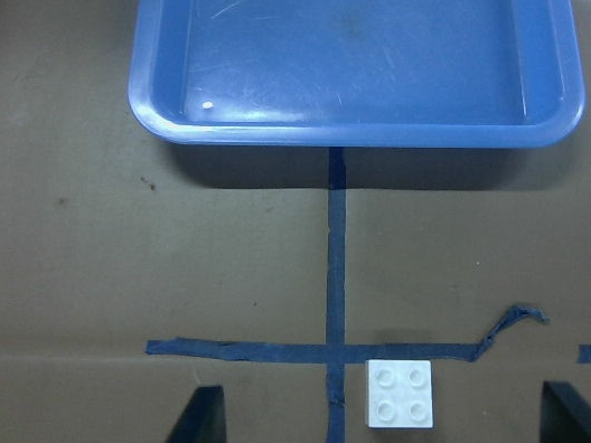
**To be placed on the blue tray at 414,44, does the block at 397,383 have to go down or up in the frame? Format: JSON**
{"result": "up"}

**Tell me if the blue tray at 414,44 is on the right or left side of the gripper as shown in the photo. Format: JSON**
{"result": "right"}

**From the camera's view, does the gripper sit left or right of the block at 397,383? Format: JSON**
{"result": "left"}

